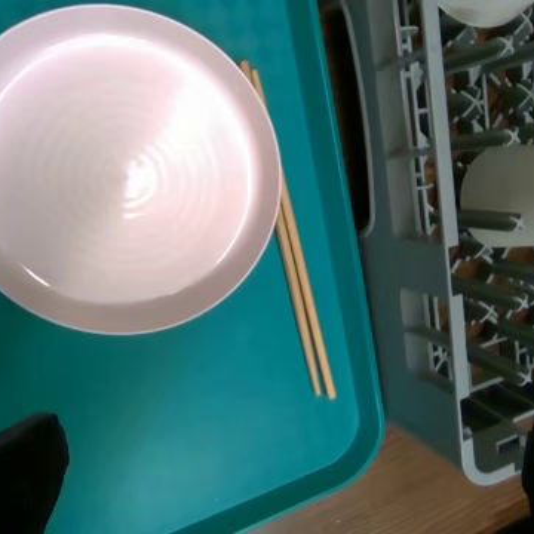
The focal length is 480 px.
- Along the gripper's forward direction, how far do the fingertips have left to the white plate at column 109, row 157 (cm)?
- about 21.6 cm
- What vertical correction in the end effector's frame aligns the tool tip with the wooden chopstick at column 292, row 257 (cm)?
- down 7.0 cm
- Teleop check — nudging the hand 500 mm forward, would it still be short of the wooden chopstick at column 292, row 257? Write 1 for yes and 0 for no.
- 0
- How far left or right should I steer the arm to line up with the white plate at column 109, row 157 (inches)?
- left 4.4 in
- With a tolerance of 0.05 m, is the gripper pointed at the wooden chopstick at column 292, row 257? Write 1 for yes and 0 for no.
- 0
